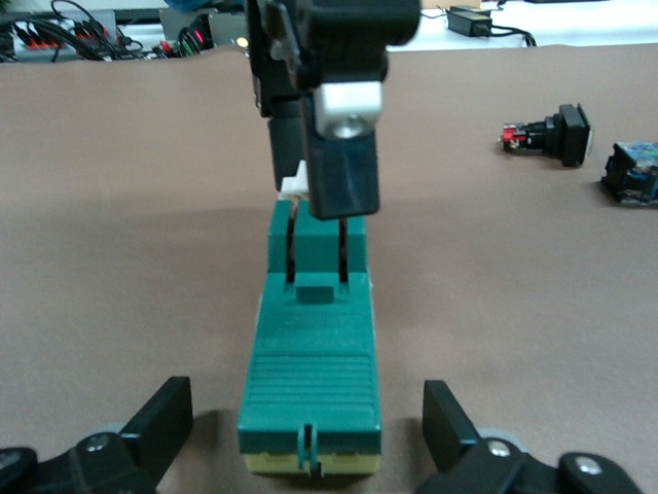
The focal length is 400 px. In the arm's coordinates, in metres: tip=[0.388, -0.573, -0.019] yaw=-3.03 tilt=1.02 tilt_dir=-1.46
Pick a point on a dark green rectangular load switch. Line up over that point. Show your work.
Dark green rectangular load switch: at (309, 361)
Where the gripper would land: (307, 402)
Error right in the picture ≈ 0.004 m
Error up in the picture ≈ -0.010 m, ignoring height (the point only appears above the landing spot because of the viewpoint)
Picture right, in the arm's axes = (cos(yaw), sin(yaw)) = (cos(-3.03), sin(-3.03)) = (-0.994, -0.111)
Picture up, in the arm's axes = (-sin(yaw), cos(yaw)) = (0.111, -0.994)
Move = error right · picture right + error up · picture up = 0.004 · (-0.994, -0.111) + (-0.010) · (0.111, -0.994) = (-0.005, 0.009) m
New position = tip + move = (0.388, -0.573) + (-0.005, 0.009) = (0.383, -0.564) m
Distance to move = √((-0.005)² + 0.009²) = 0.010 m
Lined up before the move (within 0.02 m)? 0.010 < 0.02, so yes
